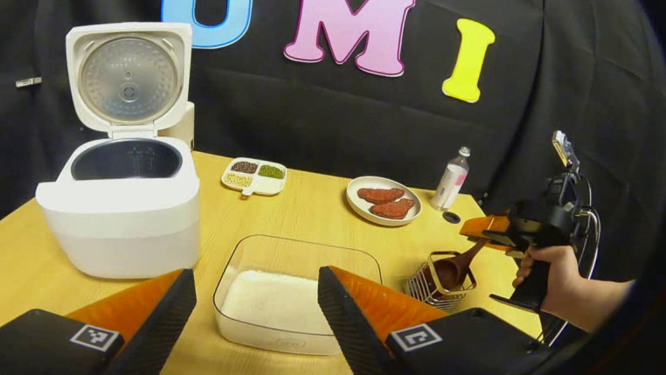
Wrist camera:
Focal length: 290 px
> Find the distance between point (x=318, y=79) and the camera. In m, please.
The depth is 0.733 meters.
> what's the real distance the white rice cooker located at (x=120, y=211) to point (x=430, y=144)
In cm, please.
That's roughly 87.3 centimeters.
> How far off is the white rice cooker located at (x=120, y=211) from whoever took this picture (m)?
Roughly 0.243 meters from the viewpoint.
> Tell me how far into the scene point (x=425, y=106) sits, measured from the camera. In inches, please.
It's 32.0 inches away.
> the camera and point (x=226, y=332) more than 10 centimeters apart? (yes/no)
yes
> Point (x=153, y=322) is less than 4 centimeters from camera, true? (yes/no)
no
